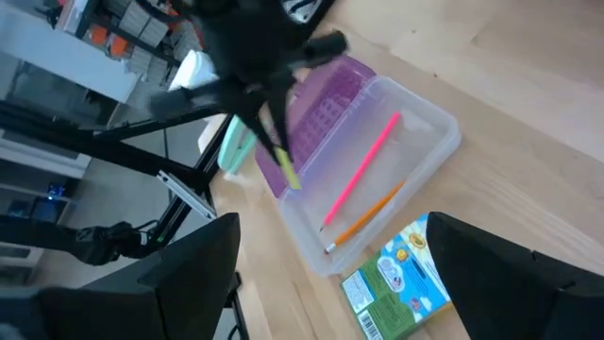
<question>To push the yellow eraser away from the pink pencil at (397, 114), should I put my hand on the right or left side of the yellow eraser, as seen from the camera?</question>
<answer>right</answer>
<question>From the camera's view, which side of the yellow eraser should I push, right or left, to slide it toward the pink pencil at (397, 114)?</question>
<answer>left</answer>
<question>If the image is covered over from the top downward, is the pink pencil at (397, 114) hidden before the orange pencil at (341, 237)?</question>
<answer>yes</answer>
